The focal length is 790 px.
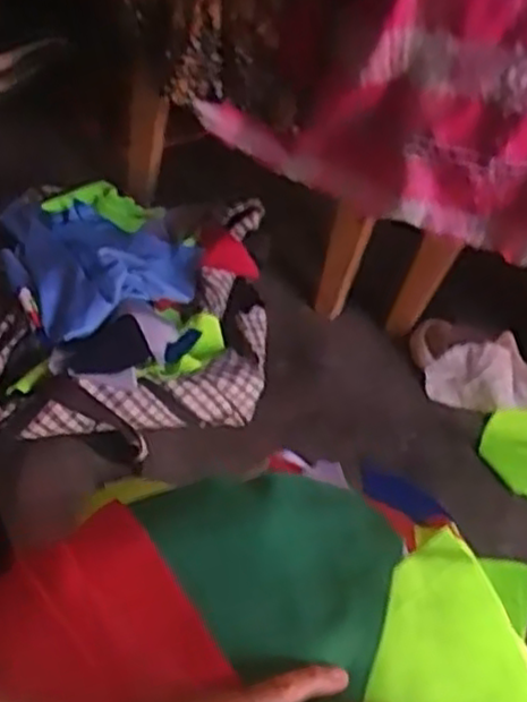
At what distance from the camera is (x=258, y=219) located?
1.138m

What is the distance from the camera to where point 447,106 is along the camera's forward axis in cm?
84.4

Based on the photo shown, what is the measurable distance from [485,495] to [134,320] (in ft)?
1.681

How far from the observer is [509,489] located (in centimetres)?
108.7

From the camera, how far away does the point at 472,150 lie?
0.845 m

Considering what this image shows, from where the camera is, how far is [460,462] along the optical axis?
110.6cm

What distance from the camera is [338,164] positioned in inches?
38.59

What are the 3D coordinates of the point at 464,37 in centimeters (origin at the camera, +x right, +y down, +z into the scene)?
(16.8, -26.7, 79.0)

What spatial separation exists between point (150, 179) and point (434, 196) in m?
0.443

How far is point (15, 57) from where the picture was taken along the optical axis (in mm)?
1227

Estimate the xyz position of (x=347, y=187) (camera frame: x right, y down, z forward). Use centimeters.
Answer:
(9.1, -18.4, 100.4)

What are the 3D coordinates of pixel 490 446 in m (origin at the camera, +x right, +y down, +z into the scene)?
(0.295, 0.136, 1.113)

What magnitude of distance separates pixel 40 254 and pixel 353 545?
27.88 inches

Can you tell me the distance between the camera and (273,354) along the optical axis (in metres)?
1.124

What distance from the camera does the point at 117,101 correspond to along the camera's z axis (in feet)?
4.407

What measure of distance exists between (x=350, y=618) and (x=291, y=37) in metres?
0.697

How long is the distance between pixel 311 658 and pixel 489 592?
0.415ft
